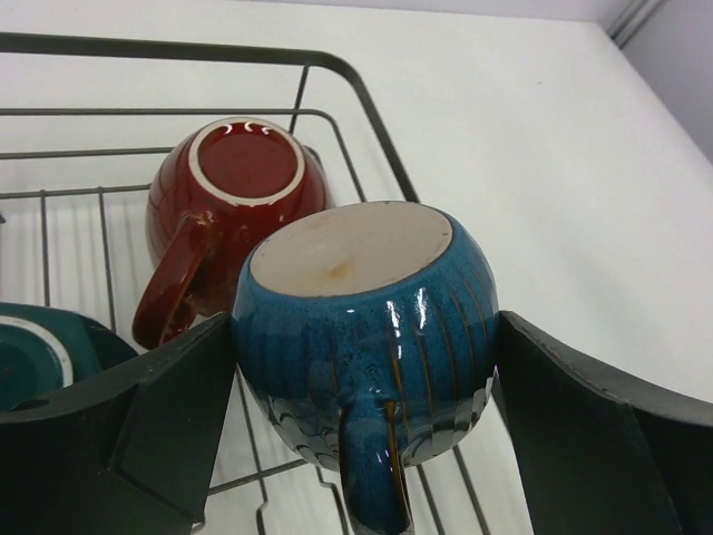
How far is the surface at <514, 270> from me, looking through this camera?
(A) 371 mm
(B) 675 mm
(A) 371 mm
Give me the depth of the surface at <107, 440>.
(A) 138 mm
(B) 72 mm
(B) 72 mm
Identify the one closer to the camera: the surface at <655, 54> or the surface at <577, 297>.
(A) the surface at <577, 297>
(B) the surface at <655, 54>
(A) the surface at <577, 297>
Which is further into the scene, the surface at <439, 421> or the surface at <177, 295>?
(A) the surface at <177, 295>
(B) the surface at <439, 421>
(A) the surface at <177, 295>
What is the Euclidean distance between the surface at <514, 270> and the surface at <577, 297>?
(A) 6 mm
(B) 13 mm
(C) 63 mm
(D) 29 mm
(C) 63 mm
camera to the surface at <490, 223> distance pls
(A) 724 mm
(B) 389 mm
(B) 389 mm
